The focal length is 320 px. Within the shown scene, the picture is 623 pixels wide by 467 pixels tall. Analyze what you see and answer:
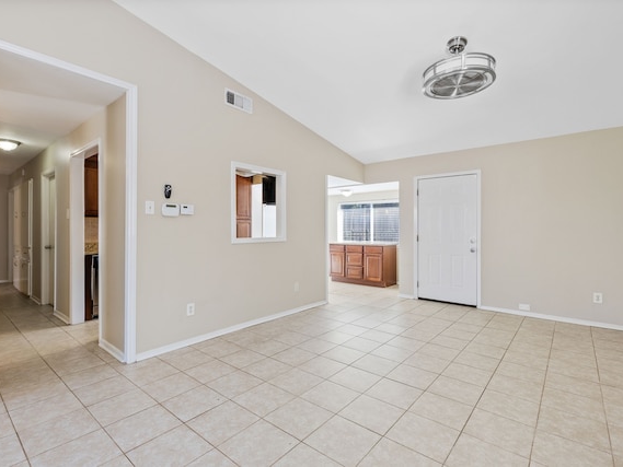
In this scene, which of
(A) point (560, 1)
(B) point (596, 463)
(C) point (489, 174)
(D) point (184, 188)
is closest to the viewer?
(B) point (596, 463)

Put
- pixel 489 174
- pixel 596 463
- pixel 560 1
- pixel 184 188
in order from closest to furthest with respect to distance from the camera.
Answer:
pixel 596 463 < pixel 560 1 < pixel 184 188 < pixel 489 174

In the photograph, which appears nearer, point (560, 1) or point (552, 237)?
point (560, 1)

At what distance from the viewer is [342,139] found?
502 centimetres

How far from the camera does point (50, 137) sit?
13.9 ft

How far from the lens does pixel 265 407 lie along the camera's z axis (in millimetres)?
2162

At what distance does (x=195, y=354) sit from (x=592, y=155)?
5116mm

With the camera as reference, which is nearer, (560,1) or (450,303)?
(560,1)

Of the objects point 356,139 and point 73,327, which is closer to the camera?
point 73,327

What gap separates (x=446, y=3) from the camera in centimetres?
238

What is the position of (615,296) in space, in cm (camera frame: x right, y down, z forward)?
(364, 76, 379)

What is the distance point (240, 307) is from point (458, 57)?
11.0 feet

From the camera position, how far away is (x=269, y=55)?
3233 mm

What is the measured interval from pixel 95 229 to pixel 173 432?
11.1 ft

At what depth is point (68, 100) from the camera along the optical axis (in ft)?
9.89

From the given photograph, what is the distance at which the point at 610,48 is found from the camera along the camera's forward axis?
8.70 ft

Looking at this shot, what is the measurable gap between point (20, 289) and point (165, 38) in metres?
5.99

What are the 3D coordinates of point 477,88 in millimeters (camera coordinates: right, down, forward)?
(1494, -1307, 2846)

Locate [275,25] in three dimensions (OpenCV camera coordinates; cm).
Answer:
(-32, -187, 284)

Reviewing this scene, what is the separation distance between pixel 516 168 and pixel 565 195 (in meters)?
0.67

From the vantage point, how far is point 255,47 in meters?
3.15

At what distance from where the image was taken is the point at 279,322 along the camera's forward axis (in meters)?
4.12

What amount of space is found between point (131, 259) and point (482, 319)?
4.22 metres
